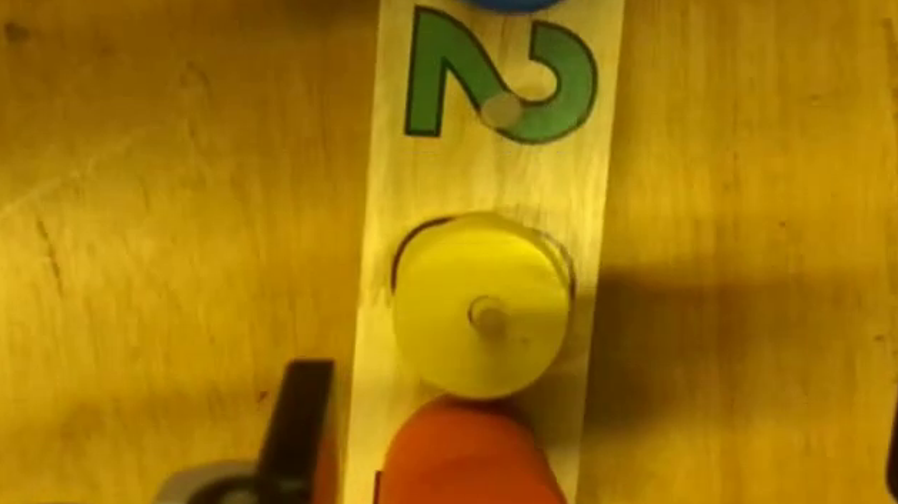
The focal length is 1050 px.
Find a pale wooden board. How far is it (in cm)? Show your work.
Position in the image: (449, 173)
Endpoints: (369, 168), (605, 186)
Apparent size = √((605 − 369)² + (186 − 168)²) = 237 px
Actual size ≈ 5.4 cm
Depth = focal length × actual size ÷ apparent size = 1050 × 5.4 ÷ 237 = 23.9 cm
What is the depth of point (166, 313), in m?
0.24
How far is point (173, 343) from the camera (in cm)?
24.4
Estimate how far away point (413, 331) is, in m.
0.21
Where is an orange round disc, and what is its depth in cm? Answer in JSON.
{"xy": [473, 501], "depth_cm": 20.2}
